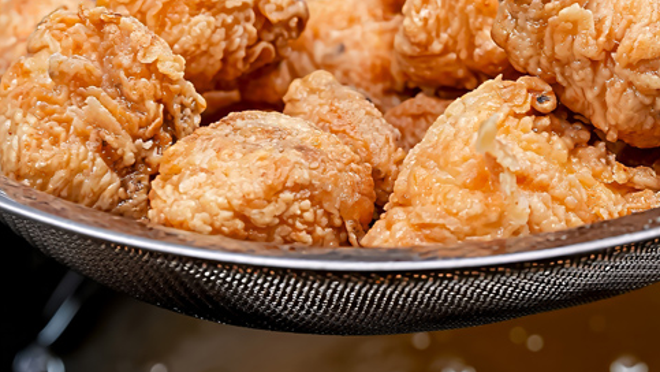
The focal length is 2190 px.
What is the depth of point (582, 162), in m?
0.435
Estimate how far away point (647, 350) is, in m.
0.525
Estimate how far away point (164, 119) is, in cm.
44.6
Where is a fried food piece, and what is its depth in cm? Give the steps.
Pixel: (507, 173)
Opposite edges: (395, 186), (648, 170)
Span in the image = sqrt((648 - 395)^2 + (186 - 170)^2) = 254 px
Physical span ≈ 4.9 cm
Depth = focal length * physical span / span in the image = 2190 * 4.9 / 254 = 42.2 cm
